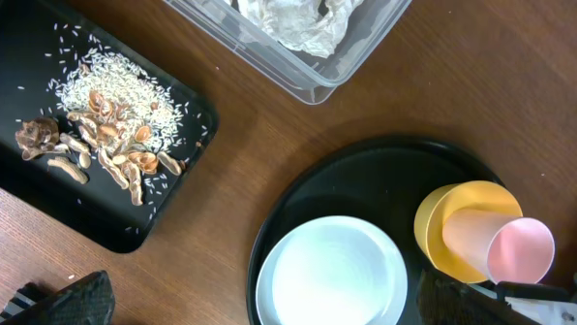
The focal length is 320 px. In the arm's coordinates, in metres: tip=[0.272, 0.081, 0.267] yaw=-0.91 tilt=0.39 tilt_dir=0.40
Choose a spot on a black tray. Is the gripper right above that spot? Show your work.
Black tray: at (6, 67)
Spot straight below the gripper: (242, 184)
Offset right in the image ≈ -0.250 m
Offset up in the image ≈ 0.125 m
Image right, in the arm's axes = (cos(yaw), sin(yaw)) = (cos(-0.91), sin(-0.91)) = (0.614, -0.790)
Image up, in the arm's axes = (-sin(yaw), cos(yaw)) = (0.790, 0.614)
Move = offset right × image right + offset up × image up = -0.250 × (0.614, -0.790) + 0.125 × (0.790, 0.614) = (-0.055, 0.274) m
Target = tip + move = (0.272, 0.081) + (-0.055, 0.274) = (0.217, 0.355) m
Distance to move = √((-0.055)² + 0.274²) = 0.279 m
Lined up (within 0.02 m)? 0.279 ≥ 0.02, so no
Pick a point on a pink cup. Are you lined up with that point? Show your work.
Pink cup: at (504, 243)
Spot straight below the gripper: (242, 184)
Offset right in the image ≈ 0.263 m
Offset up in the image ≈ -0.051 m
Image right, in the arm's axes = (cos(yaw), sin(yaw)) = (cos(-0.91), sin(-0.91)) = (0.614, -0.790)
Image up, in the arm's axes = (-sin(yaw), cos(yaw)) = (0.790, 0.614)
Move = offset right × image right + offset up × image up = 0.263 × (0.614, -0.790) + (-0.051) × (0.790, 0.614) = (0.121, -0.239) m
Target = tip + move = (0.272, 0.081) + (0.121, -0.239) = (0.393, -0.158) m
Distance to move = √(0.121² + (-0.239)²) = 0.268 m
Lined up (within 0.02 m)? 0.268 ≥ 0.02, so no
